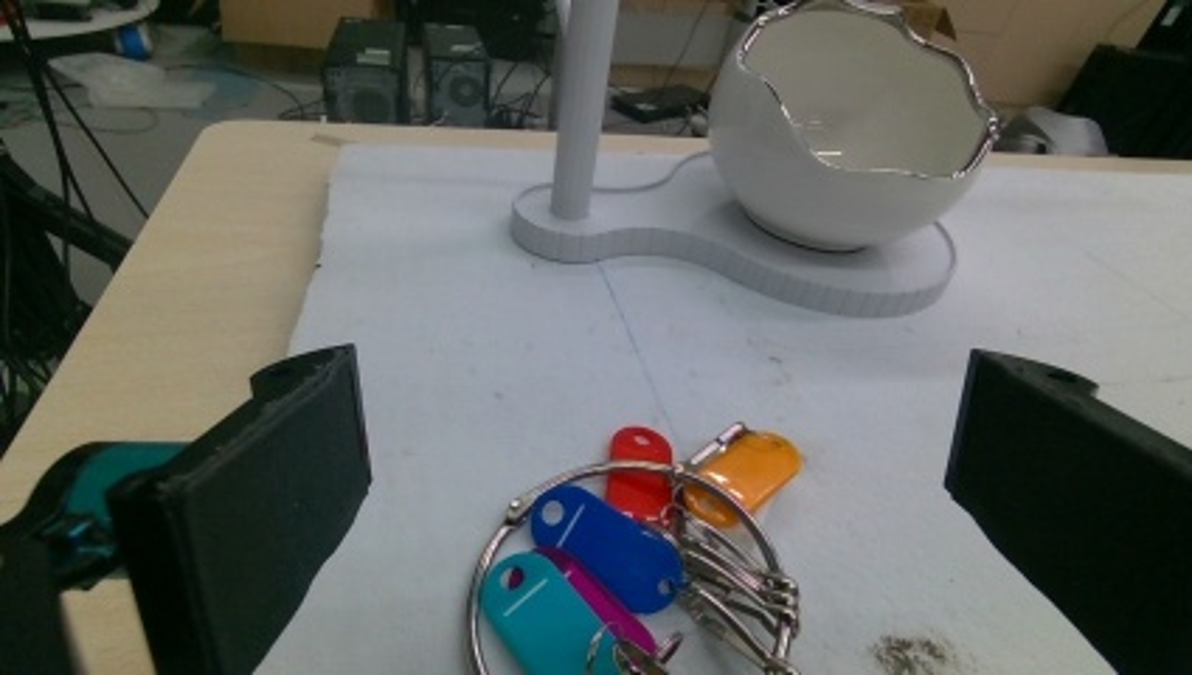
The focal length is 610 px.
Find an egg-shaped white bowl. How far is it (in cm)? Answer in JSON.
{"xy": [856, 122], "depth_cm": 35.3}
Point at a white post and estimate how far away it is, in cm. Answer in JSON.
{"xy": [588, 29], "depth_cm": 25.6}
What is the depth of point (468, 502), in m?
0.193
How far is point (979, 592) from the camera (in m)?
0.193
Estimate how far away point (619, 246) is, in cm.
31.2
